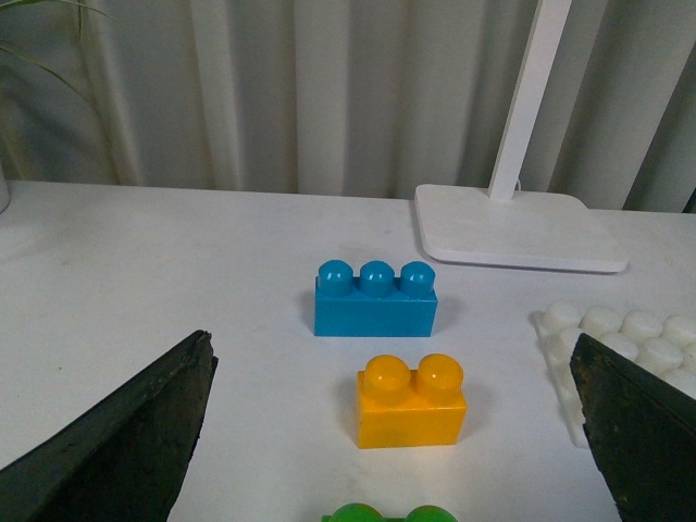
What's the approach distance from the fingertips to the block at pixel column 375, row 303?
A) 101 cm
B) 33 cm
C) 19 cm
D) 58 cm
C) 19 cm
